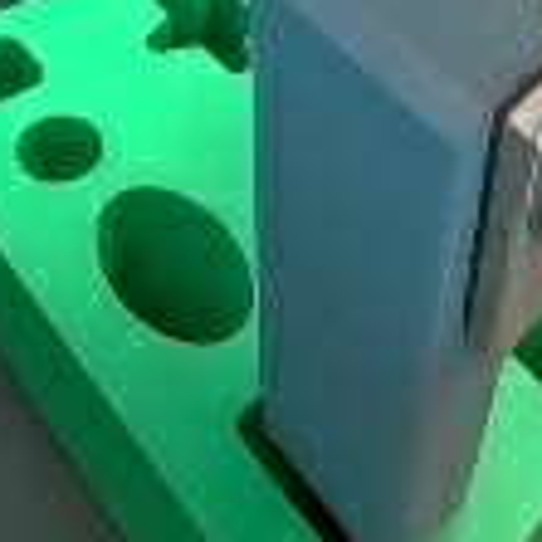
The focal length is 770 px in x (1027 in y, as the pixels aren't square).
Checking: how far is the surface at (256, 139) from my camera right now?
14.8 cm
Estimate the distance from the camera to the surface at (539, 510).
19.2 cm
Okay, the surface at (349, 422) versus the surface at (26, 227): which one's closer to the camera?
the surface at (349, 422)
